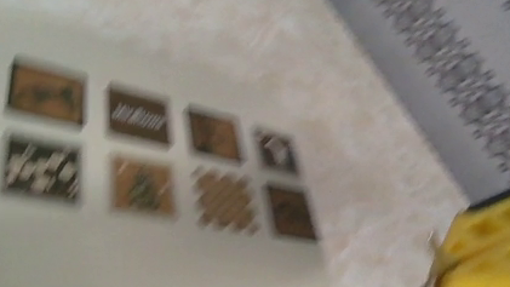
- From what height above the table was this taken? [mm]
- The camera is at 284 mm.
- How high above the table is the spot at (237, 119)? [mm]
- Its height is 85 mm.
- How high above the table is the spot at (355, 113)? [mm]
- Its height is 0 mm.
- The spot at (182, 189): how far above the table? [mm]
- Its height is 85 mm.
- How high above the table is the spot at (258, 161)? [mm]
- It's 86 mm up.
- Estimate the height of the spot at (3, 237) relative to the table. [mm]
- It's 84 mm up.
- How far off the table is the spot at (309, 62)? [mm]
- Its height is 0 mm.
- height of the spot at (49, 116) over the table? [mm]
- It's 85 mm up.
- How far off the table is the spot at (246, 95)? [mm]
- Its height is 84 mm.
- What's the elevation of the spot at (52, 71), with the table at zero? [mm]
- It's 86 mm up.
